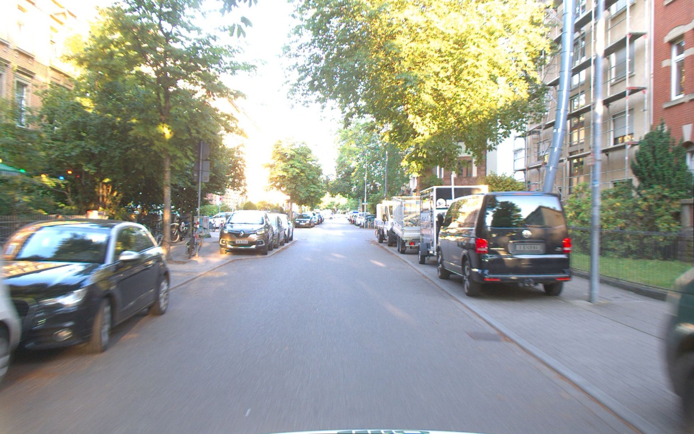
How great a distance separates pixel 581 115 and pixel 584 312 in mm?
23932

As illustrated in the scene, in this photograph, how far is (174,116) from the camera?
1947cm

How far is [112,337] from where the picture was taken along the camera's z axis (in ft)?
23.8

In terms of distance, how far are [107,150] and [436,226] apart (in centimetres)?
1037

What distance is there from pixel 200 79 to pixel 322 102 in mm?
7610

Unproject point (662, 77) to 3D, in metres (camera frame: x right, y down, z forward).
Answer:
(11.58, -4.84, 21.86)

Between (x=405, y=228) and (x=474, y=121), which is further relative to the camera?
(x=474, y=121)

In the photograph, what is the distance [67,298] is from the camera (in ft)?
19.9

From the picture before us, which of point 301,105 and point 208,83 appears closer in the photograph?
point 208,83

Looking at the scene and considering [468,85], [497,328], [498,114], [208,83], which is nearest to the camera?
[497,328]

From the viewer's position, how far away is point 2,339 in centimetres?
500

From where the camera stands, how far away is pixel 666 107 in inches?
847

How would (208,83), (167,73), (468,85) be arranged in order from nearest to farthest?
(167,73), (208,83), (468,85)

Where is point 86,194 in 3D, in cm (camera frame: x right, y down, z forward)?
(-919, -64, 2013)

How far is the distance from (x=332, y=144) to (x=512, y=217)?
46841 millimetres

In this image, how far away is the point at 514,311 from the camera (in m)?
9.60

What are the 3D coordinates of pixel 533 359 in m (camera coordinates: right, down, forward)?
(2.01, 1.54, 6.47)

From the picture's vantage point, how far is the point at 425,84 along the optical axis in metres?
21.7

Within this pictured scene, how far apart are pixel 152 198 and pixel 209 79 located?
371 inches

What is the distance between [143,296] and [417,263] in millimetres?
11405

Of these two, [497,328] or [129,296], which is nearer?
[129,296]

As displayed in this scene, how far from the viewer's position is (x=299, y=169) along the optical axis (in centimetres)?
6224

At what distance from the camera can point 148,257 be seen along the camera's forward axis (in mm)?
8218
